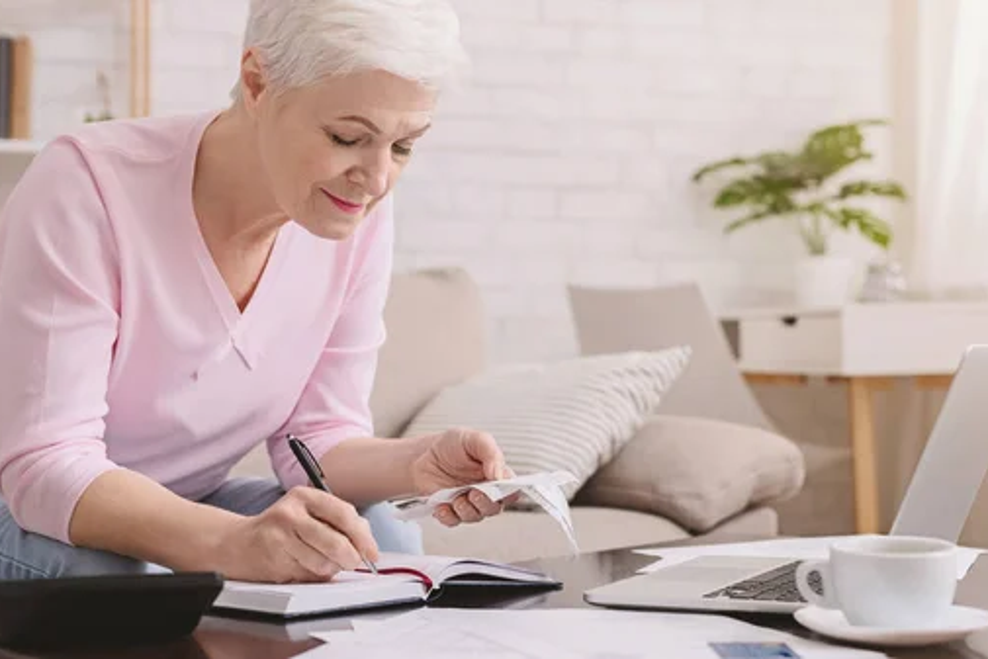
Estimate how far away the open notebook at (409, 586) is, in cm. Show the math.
Edge pixels: (212, 608), (547, 575)
True size ≈ 30.6 cm
Size in the image = √((547 − 212)² + (608 − 575)²) = 337 px
Focal length ≈ 2380 px
Depth = focal length × true size / size in the image = 2380 × 30.6 / 337 = 216.1 cm
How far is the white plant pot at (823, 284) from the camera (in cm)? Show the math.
Edge pixels: (795, 281), (856, 281)
True size ≈ 14.4 cm
Size in the image = 856 − 795 = 61 px
Depth = focal length × true size / size in the image = 2380 × 14.4 / 61 = 561.8 cm
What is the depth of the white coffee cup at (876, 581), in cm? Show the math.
Edge pixels: (796, 579), (958, 579)
True size ≈ 13.4 cm
Size in the image = 958 − 796 = 162 px
Depth = focal length × true size / size in the image = 2380 × 13.4 / 162 = 196.9 cm
